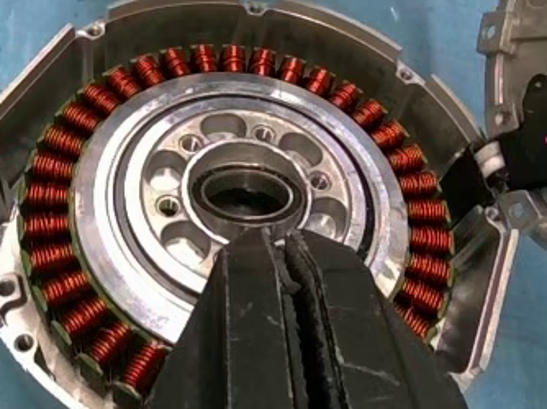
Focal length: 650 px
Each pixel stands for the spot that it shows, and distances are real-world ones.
Query: What's the straight distance from the point at (326,17) over to the point at (470,239)?
Result: roughly 5.1cm
Query: What's the straight distance from the point at (195,370) over to the point at (379,151)?
Result: roughly 6.9cm
Query: What's the straight distance from the point at (321,242) over to the point at (392,220)?
Result: roughly 2.5cm
Query: What is the distance between the camera and the point at (195,370)?
Result: roughly 6.4cm
